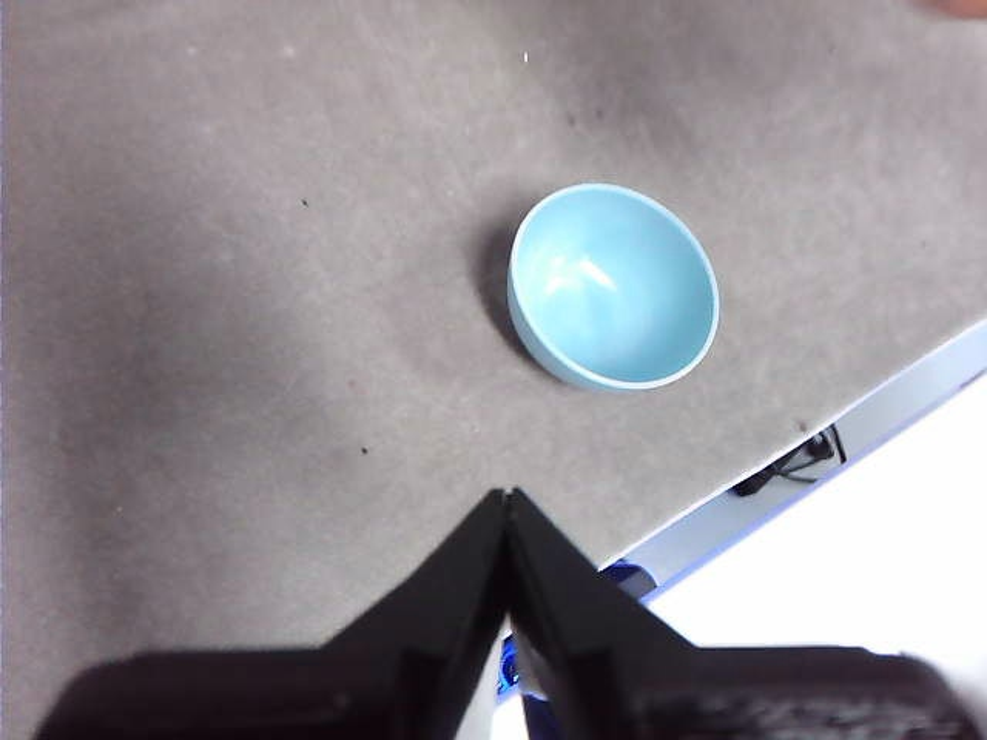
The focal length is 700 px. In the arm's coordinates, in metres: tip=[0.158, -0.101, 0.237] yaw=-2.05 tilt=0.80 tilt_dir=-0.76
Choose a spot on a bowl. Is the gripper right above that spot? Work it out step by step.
Bowl: pixel (614, 284)
Going straight down, the gripper lands at: (374, 622)
Offset right in the picture ~ 0.129 m
Offset up in the picture ~ 0.193 m
Picture right, in the arm's axes = (cos(yaw), sin(yaw)) = (cos(-2.05), sin(-2.05)) = (-0.461, -0.887)
Picture up, in the arm's axes = (-sin(yaw), cos(yaw)) = (0.887, -0.461)
Move = offset right * picture right + offset up * picture up = 0.129 * (-0.461, -0.887) + 0.193 * (0.887, -0.461) = (0.112, -0.203) m
New position = tip + move = (0.158, -0.101) + (0.112, -0.203) = (0.270, -0.304) m
Length of the move = sqrt(0.112**2 + (-0.203)**2) = 0.232 m
Lined up (within 0.02 m)? 0.232 >= 0.02, so no
